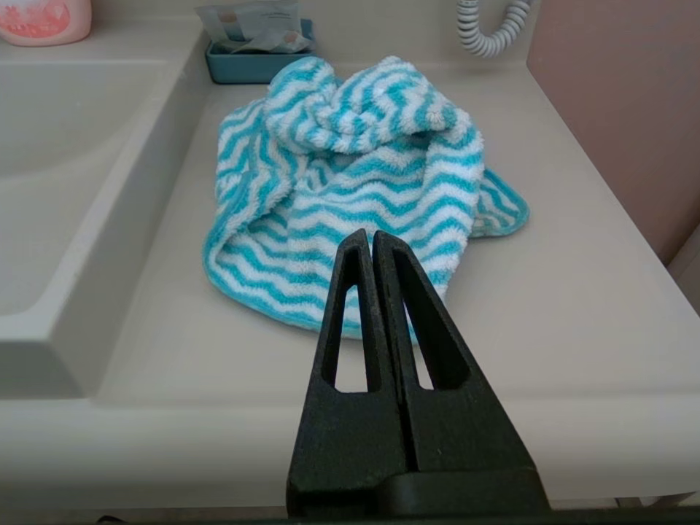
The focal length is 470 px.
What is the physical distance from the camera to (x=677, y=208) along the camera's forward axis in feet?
2.186

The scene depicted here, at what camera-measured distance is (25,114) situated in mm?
443

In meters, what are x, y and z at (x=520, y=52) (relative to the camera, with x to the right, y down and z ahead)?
(0.184, -0.226, 0.514)

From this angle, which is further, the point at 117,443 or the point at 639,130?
the point at 639,130

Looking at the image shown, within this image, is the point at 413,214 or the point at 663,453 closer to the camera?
the point at 663,453

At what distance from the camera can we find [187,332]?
293 millimetres

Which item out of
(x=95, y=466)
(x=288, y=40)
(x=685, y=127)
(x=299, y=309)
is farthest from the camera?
(x=685, y=127)

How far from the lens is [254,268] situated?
31.7 cm

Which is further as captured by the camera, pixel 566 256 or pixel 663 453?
pixel 566 256

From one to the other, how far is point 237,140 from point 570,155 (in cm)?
28.5

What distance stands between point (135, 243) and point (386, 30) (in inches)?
13.38

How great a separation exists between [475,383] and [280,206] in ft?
0.901

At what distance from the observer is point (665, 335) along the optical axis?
28.9 centimetres

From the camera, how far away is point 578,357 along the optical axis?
0.918 feet

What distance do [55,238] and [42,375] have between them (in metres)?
0.212

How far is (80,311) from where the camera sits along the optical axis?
25.2 centimetres

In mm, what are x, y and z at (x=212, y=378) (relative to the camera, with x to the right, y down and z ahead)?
(-79, 67, 270)

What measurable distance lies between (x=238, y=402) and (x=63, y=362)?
0.299 ft

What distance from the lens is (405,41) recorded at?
0.500 meters

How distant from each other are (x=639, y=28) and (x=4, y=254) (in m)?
0.655

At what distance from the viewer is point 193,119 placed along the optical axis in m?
0.436

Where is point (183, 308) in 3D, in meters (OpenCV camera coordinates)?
(-0.109, 0.030, 0.307)

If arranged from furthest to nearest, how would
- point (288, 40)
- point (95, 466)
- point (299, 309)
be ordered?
1. point (288, 40)
2. point (299, 309)
3. point (95, 466)
